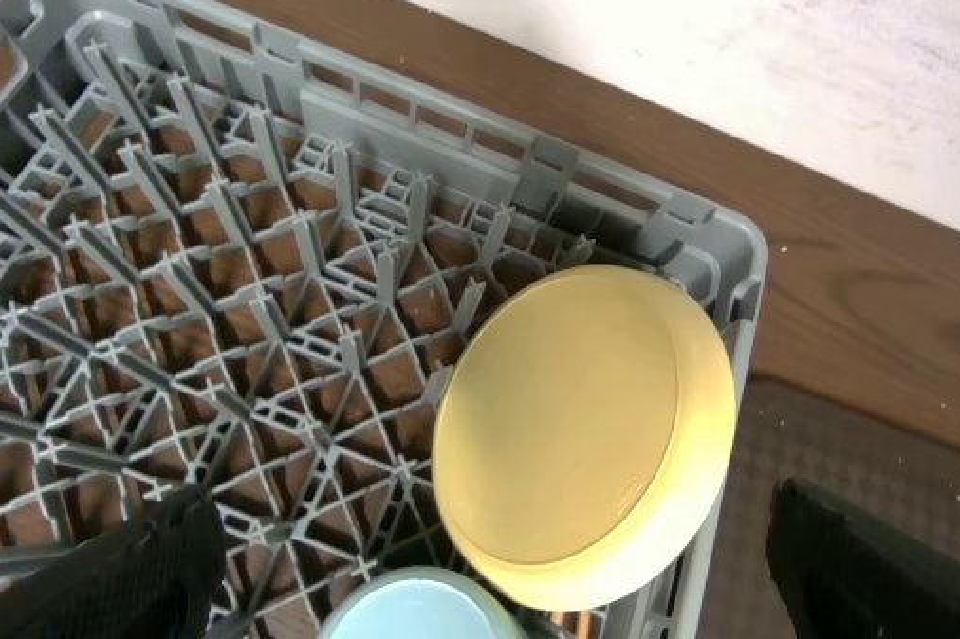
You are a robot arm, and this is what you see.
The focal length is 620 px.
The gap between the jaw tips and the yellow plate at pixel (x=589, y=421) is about 21 cm.
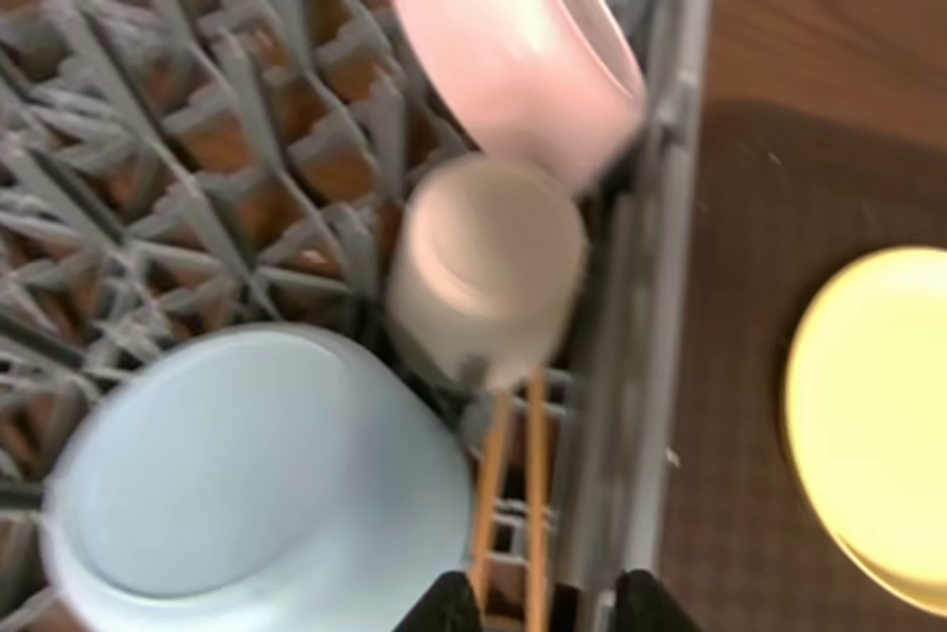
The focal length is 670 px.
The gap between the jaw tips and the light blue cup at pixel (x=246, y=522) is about 10 cm.
